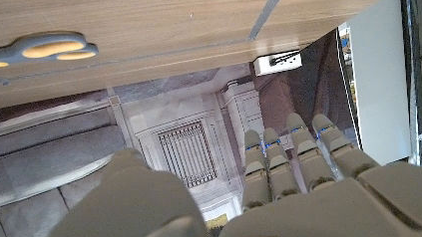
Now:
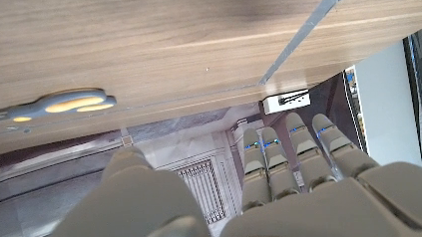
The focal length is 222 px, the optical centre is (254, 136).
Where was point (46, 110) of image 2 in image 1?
[23, 54]
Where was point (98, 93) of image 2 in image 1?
[77, 37]
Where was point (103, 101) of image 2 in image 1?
[83, 47]
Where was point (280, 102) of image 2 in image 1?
[271, 62]
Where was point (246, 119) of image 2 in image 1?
[237, 81]
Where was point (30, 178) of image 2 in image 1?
[17, 138]
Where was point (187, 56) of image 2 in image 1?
out of view
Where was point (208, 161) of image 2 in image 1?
[198, 123]
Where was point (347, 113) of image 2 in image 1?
[339, 77]
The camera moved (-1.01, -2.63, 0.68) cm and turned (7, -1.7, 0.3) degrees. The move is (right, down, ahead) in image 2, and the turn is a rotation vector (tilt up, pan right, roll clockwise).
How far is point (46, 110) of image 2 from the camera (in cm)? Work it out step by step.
Same point in image 1: (23, 54)
Lens distortion: small, but non-square pixels can throw off triangulation
Depth: about 28.6 cm
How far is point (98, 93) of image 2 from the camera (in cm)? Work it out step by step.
Same point in image 1: (77, 37)
Lens distortion: small, but non-square pixels can throw off triangulation
Depth: about 29.3 cm
